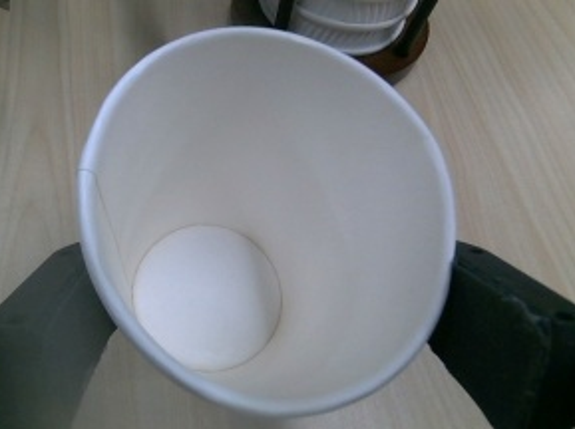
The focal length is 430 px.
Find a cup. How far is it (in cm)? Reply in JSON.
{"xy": [271, 221], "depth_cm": 15.0}
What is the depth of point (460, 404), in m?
0.161
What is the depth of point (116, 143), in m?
0.081
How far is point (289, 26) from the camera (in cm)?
20.4
